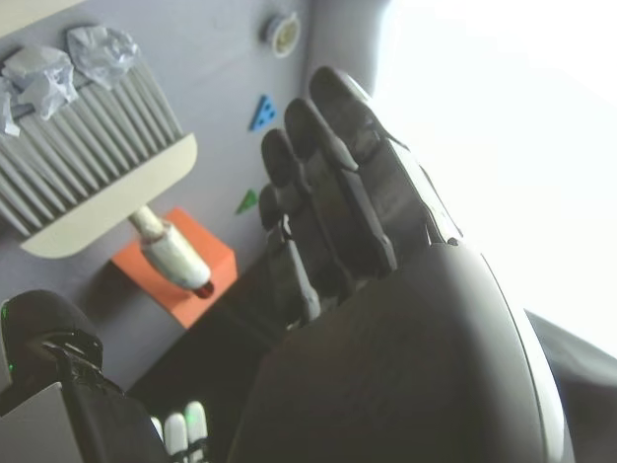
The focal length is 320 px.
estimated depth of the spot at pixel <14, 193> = 0.226 metres.
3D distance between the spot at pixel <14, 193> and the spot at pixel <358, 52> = 0.375 metres.
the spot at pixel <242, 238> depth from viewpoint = 0.664 metres.
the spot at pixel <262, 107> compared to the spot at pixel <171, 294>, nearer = The spot at pixel <171, 294>.
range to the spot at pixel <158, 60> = 0.281 metres.
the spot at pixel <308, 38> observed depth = 0.425 metres.
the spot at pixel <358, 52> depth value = 0.414 metres.
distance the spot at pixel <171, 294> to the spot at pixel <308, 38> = 0.354 metres.
